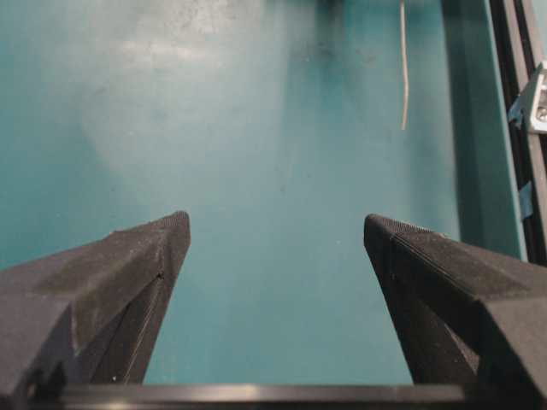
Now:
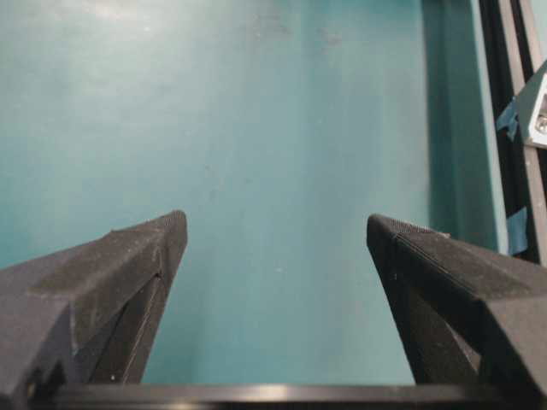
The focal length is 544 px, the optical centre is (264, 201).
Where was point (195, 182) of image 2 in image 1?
[266, 180]
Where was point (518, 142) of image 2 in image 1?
[523, 130]
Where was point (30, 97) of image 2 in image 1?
[137, 125]
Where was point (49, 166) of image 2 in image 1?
[158, 175]
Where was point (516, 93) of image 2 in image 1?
[521, 90]
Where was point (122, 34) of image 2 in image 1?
[200, 70]
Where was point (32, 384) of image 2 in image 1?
on the gripper
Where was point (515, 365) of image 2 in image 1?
on the gripper
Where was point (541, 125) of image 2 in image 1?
[541, 115]
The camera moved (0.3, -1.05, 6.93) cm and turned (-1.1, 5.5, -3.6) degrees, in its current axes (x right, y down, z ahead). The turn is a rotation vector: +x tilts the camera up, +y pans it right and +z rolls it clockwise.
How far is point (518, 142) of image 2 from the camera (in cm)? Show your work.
Same point in image 1: (523, 130)
Lens distortion: small
Corrected for the turn = (523, 130) rotated by (1.1, -5.5, 3.6) degrees = (466, 137)
Shift in x = 466 - 518 = -52 px
Pixels from centre = 466 - 264 = 202 px
Depth = (focal length * move right - pixels from centre * move ahead) / shift = (544 * 0.3 - 202 * 6.93) / (-52) = (163.2 - 1399.86) / (-52) = -1236.66 / (-52) = 23.8 cm
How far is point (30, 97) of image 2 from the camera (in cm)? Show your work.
Same point in image 1: (137, 125)
Lens distortion: small
Corrected for the turn = (137, 125) rotated by (1.1, -5.5, 3.6) degrees = (86, 102)
Shift in x = 86 - 30 = 56 px
Pixels from centre = 86 - 264 = -178 px
Depth = (focal length * move right - pixels from centre * move ahead) / shift = (544 * 0.3 - (-178) * 6.93) / 56 = (163.2 - (-1233.54)) / 56 = 1396.74 / 56 = 24.9 cm
